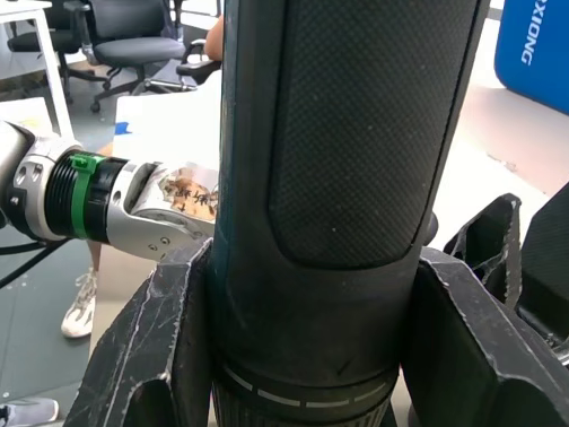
Depth reading at the spot at pixel [559, 232]? Give it in inches.
6
What's the camera's distance to the spot at pixel [189, 139]? Give it in inches.
20
Give me the depth of the spot at pixel [444, 16]. Give it in inches.
2
How far off is the spot at pixel [165, 171] from whoever took this picture? Give it in inches.
10
From this vantage point, how far off is the spot at pixel [202, 408]? Give it in inches.
3
Estimate the real-world distance between the spot at pixel [230, 227] and the spot at pixel [165, 171]. Give it in inches.
8
